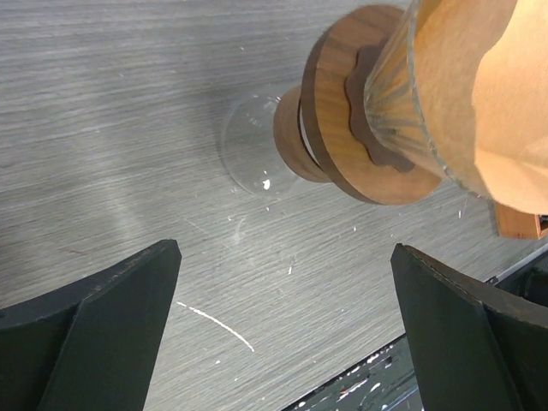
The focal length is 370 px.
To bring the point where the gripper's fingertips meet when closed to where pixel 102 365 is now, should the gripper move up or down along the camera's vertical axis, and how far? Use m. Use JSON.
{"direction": "down", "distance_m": 0.020}

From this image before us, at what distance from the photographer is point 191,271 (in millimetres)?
282

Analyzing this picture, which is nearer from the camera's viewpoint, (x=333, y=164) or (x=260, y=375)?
(x=333, y=164)

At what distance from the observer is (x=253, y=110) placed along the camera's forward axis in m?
0.304

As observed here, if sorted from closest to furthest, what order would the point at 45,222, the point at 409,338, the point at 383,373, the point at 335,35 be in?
the point at 409,338
the point at 335,35
the point at 45,222
the point at 383,373

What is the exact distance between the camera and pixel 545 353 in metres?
0.059

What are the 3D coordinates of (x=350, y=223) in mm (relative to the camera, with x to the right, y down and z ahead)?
(73, 18, 351)

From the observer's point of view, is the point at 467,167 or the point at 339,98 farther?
the point at 339,98

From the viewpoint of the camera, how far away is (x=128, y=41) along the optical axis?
0.853ft

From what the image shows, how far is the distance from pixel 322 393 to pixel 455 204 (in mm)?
256

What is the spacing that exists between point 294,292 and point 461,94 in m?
0.245

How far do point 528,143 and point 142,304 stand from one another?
152 millimetres

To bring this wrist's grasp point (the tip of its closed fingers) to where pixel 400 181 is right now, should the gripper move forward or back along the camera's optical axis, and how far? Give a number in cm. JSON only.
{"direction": "forward", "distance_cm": 3.4}

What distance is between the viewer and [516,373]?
0.067m

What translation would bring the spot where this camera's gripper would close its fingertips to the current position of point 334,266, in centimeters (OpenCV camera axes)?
(5.3, 3.8, 19.4)

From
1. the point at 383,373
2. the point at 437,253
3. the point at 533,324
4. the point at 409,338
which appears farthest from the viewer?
the point at 437,253

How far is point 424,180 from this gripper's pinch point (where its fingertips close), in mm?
92

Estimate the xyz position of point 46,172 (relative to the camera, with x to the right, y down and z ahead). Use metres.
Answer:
(-0.144, -0.021, 0.239)

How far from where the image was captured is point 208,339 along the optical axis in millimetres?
289

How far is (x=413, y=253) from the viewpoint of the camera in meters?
0.126

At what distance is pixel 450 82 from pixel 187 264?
224 millimetres

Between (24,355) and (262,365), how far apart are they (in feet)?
0.887

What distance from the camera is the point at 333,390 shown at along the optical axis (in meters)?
0.344

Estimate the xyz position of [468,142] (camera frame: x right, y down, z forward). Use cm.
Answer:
(5.9, -1.9, 10.9)

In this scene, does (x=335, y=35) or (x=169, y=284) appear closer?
(x=169, y=284)

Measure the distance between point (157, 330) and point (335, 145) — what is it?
10.4cm

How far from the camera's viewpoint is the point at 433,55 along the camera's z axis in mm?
112
